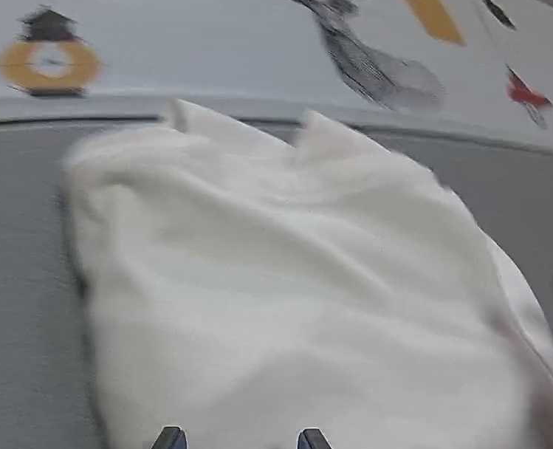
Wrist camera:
What is the depth value of pixel (390, 15)?

49.6 cm

which one closer to camera, pixel (4, 1) or pixel (258, 388)?

pixel (258, 388)

distance from camera to pixel (62, 82)?

28.9 cm

For this image, is pixel (295, 2) less than 100 cm away from the camera? Return a boolean.

true

Would you say pixel (293, 120) is behind pixel (143, 224), depth-wise, from the camera's view? Return a boolean.

true

